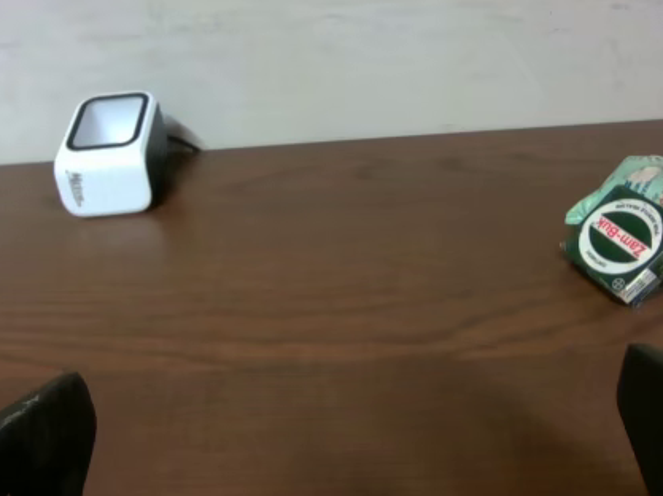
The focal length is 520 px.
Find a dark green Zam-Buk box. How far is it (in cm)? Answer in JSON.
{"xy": [633, 240], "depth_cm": 33.7}
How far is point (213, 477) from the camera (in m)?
0.261
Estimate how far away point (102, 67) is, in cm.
57.7
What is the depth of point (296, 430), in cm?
28.1
